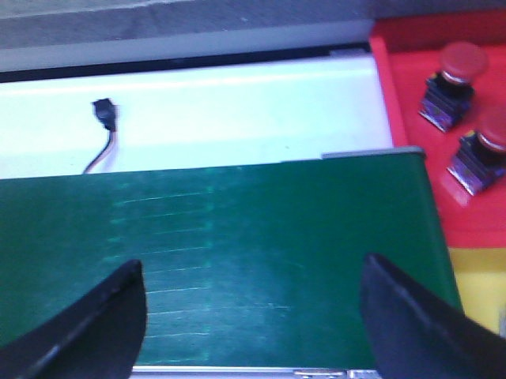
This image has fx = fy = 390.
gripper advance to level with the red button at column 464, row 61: 9.6 in
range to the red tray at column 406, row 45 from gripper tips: 15.2 in
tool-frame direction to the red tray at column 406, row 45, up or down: up
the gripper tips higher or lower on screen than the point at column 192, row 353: higher
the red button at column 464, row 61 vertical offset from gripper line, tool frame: 1.9 in up
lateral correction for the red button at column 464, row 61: right
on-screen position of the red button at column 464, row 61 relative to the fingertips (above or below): above
